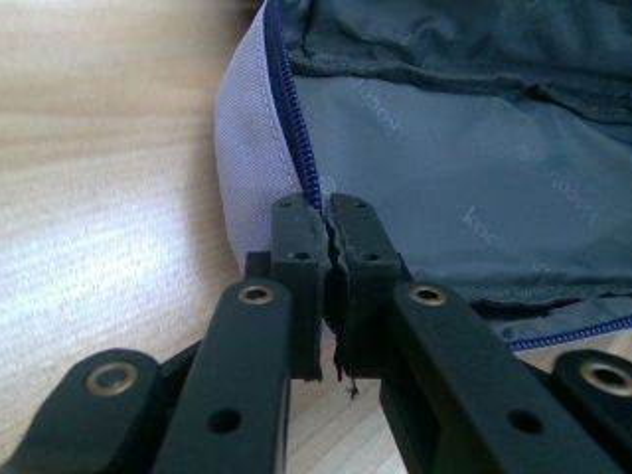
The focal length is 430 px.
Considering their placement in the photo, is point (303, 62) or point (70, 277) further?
point (303, 62)

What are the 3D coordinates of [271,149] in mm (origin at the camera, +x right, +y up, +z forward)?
(-12, 23, 110)

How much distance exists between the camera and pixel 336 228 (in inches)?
3.72

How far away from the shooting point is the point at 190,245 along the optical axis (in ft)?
0.458

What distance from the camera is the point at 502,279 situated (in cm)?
17.2

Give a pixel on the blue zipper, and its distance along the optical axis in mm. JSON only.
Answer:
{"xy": [287, 109], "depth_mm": 108}

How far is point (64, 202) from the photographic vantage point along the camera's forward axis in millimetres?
126

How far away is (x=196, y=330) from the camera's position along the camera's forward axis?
131 mm

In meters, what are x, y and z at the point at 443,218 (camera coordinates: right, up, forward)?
(0.051, 0.008, 0.176)

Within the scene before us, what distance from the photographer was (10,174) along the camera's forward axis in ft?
0.397

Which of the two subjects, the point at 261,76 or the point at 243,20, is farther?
the point at 243,20

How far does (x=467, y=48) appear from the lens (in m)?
0.196

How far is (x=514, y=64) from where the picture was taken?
0.667 feet

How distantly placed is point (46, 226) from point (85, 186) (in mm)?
17

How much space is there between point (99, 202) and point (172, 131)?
0.126ft

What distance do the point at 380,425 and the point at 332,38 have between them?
0.153 m

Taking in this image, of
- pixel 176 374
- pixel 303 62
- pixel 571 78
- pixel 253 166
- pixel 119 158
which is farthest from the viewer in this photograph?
pixel 571 78
